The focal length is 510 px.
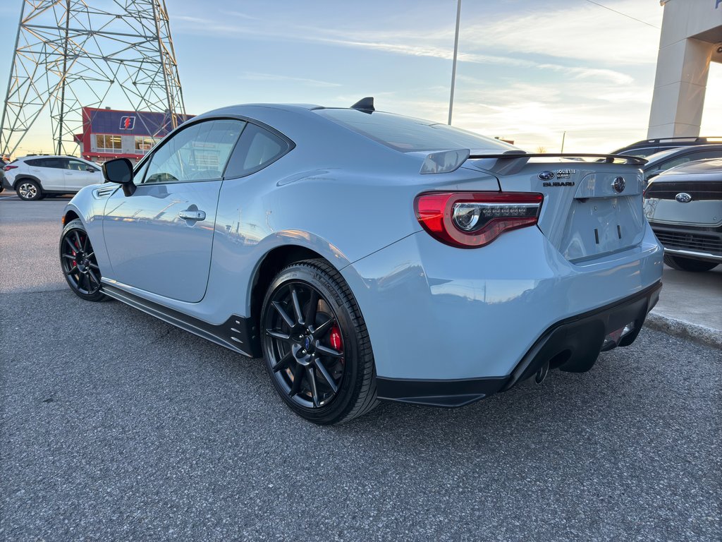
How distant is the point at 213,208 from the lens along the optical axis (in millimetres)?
2652

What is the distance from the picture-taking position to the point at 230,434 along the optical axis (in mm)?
2293

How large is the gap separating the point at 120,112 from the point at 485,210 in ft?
166

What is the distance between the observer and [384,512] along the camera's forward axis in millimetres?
1797

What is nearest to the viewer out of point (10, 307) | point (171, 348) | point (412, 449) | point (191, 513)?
point (191, 513)

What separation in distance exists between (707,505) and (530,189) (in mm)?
1299

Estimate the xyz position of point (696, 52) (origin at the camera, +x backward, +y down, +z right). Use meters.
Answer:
(-18.25, -7.85, 12.09)

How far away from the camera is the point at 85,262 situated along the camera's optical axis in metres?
4.24

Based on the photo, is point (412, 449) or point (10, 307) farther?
point (10, 307)

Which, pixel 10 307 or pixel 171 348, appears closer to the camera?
pixel 171 348

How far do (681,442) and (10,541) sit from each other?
2612 millimetres

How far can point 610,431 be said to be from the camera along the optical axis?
2328 mm

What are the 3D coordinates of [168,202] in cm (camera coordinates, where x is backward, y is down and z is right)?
(-301, -41, -114)

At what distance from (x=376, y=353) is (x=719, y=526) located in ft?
4.29

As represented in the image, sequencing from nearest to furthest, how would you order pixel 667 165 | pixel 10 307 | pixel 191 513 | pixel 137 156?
pixel 191 513 → pixel 10 307 → pixel 667 165 → pixel 137 156

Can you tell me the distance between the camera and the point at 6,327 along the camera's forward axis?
3.65 m

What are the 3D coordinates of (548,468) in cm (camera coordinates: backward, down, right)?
(-204, 80, 75)

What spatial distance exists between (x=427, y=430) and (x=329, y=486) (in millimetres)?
595

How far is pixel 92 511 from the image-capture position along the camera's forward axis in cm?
178

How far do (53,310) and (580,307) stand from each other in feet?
13.0

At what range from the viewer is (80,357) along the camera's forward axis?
313 centimetres

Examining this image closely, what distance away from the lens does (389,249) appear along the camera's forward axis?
6.16 feet
